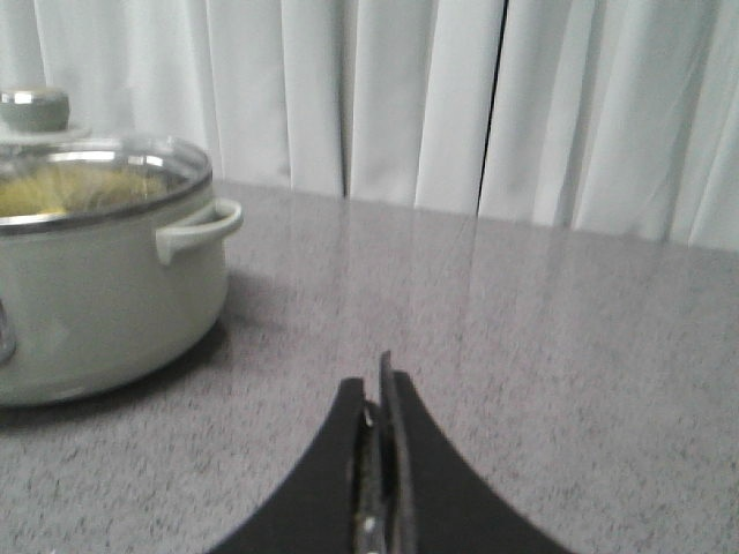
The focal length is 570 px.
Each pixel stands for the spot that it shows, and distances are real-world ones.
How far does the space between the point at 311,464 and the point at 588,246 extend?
68.8 cm

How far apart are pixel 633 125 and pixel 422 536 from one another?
2.380 ft

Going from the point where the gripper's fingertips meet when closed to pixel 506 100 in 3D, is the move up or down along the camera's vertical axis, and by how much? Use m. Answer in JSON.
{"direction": "up", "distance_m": 0.237}

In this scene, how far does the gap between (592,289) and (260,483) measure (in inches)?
16.05

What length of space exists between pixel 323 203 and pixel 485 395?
1.473ft

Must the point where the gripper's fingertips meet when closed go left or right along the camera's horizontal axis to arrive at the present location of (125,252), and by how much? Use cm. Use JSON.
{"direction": "left", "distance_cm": 15.8}

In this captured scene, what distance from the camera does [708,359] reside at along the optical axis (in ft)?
1.596

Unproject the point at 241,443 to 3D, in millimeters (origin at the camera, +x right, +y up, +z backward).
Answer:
(-81, -118, -375)

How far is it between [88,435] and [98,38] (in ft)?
2.382

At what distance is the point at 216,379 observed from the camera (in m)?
0.435

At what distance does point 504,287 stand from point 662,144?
285 millimetres

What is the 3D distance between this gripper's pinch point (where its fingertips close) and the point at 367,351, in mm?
363

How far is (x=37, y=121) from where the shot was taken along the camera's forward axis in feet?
1.345

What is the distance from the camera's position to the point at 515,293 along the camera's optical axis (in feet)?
1.914

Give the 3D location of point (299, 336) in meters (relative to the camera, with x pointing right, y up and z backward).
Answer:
(-0.058, -0.063, -0.494)

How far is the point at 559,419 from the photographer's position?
40.7 centimetres

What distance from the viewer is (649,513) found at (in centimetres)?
33.5

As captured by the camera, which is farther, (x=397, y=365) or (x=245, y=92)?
(x=245, y=92)

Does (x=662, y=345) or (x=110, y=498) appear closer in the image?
(x=110, y=498)

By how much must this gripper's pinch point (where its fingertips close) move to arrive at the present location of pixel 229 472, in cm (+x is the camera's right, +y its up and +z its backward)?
(-8.7, -9.6, -23.5)

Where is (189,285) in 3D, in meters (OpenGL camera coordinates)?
(-0.129, -0.016, -0.417)

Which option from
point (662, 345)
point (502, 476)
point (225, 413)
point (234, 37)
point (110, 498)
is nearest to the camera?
point (110, 498)

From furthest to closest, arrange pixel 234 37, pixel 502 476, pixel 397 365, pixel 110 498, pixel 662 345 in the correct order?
pixel 234 37 → pixel 662 345 → pixel 397 365 → pixel 502 476 → pixel 110 498

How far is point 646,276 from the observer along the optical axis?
2.077ft

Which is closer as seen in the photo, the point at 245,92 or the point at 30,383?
the point at 30,383

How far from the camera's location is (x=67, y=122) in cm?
43.3

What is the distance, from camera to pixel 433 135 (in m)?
0.769
